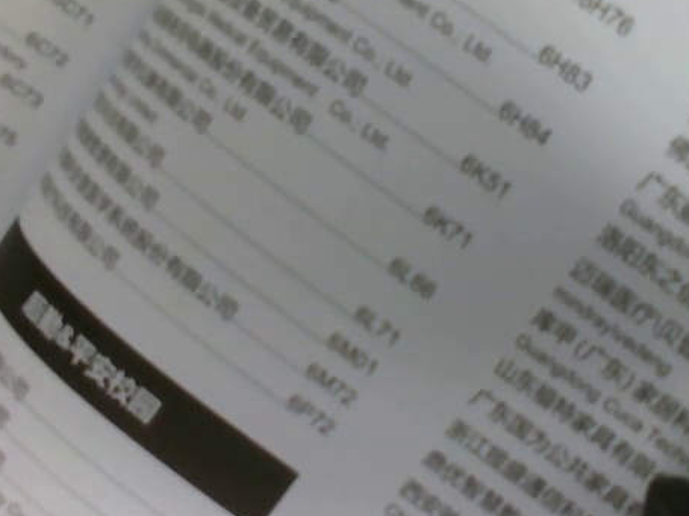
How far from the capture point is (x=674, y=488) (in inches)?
4.47

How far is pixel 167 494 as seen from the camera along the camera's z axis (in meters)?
0.133

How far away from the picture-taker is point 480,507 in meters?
0.123

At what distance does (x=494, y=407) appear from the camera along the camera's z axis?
0.124 metres
